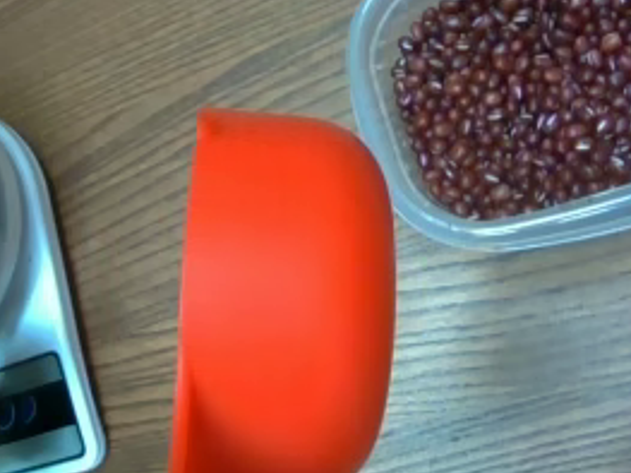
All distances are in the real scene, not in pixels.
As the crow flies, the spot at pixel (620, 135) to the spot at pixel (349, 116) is 12.2 centimetres.
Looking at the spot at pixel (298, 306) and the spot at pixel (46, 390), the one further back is the spot at pixel (46, 390).
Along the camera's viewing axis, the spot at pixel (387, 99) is 31.0 centimetres out.
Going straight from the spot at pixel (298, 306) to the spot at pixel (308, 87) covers 31.2 centimetres.
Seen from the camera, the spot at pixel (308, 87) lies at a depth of 38.3 centimetres.
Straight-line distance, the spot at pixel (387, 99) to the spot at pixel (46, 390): 22.0 centimetres.
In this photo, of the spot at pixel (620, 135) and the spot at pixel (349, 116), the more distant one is the spot at pixel (349, 116).
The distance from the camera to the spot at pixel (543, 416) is 33.1 centimetres.
